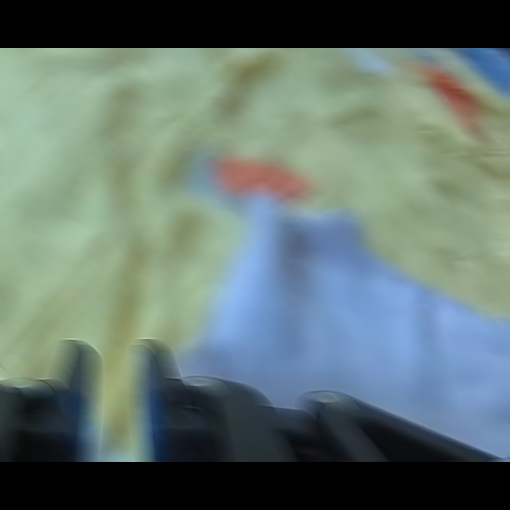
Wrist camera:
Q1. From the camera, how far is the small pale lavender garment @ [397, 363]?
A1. 322 millimetres.

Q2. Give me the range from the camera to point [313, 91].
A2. 466 millimetres.

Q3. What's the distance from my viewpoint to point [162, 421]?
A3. 100 millimetres.

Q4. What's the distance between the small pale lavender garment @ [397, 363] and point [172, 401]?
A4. 239 millimetres.

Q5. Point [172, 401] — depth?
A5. 106 millimetres.

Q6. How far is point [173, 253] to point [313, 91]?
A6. 234 millimetres.

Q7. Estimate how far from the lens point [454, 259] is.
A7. 428 millimetres.

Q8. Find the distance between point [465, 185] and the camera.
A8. 515 millimetres.

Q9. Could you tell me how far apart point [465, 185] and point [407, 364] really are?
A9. 250 millimetres.

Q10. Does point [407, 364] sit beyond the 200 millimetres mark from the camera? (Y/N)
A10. Y.

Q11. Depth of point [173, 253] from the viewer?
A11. 294 millimetres.

